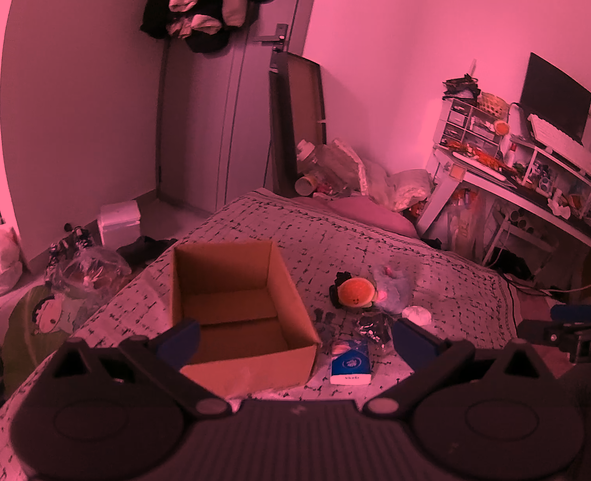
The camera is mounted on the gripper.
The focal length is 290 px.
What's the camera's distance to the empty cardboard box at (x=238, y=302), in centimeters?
Around 44.7cm
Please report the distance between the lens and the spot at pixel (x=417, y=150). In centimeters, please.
Around 107.0cm
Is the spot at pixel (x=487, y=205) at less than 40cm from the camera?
Nope
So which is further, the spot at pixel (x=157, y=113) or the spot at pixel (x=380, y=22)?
The spot at pixel (x=157, y=113)
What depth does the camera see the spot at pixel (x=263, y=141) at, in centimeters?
Around 129.9cm
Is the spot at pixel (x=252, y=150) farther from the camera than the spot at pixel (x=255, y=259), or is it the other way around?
The spot at pixel (x=252, y=150)
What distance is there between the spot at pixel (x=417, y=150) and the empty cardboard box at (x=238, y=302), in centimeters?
Around 96.7cm
